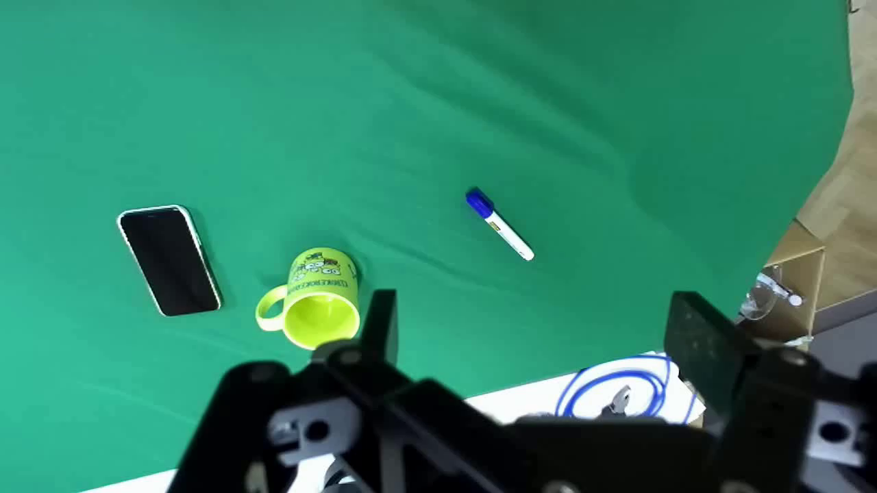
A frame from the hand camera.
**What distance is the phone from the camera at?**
about 59.5 centimetres

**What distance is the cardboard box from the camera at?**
about 137.0 centimetres

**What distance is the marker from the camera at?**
about 63.9 centimetres

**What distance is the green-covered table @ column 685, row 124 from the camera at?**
about 62.7 centimetres

